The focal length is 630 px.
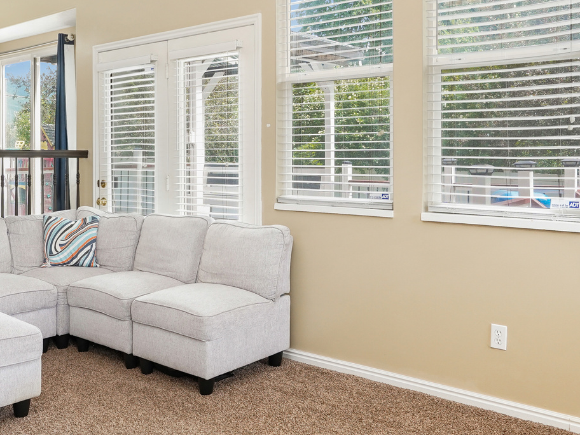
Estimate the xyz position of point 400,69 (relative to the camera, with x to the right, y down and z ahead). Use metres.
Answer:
(0.56, -0.79, 3.44)

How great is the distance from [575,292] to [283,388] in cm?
144

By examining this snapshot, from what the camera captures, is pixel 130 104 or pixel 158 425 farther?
pixel 130 104

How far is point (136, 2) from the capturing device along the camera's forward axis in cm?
448

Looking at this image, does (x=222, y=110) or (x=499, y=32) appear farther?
(x=222, y=110)

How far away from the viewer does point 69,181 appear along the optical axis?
513 centimetres

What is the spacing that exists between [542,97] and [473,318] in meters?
1.10

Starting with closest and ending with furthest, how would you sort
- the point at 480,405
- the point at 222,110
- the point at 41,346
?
the point at 41,346, the point at 480,405, the point at 222,110

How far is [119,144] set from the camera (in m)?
4.78

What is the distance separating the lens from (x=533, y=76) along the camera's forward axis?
10.4 ft

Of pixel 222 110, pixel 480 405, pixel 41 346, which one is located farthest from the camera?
pixel 222 110

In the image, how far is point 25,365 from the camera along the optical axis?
275cm

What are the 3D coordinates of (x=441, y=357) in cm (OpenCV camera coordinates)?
(72, 69, 347)

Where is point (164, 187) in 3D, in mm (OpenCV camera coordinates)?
(-920, -219, 4484)

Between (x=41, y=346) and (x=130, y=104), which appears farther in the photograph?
(x=130, y=104)

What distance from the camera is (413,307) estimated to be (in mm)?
3523

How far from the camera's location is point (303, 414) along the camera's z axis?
10.3 ft

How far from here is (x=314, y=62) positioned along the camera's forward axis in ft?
12.4

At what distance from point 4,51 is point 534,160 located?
5.88 meters

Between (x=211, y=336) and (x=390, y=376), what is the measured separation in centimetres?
102

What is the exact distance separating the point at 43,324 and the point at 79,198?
163cm

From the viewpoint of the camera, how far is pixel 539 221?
318 centimetres

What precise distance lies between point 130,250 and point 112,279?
0.44m
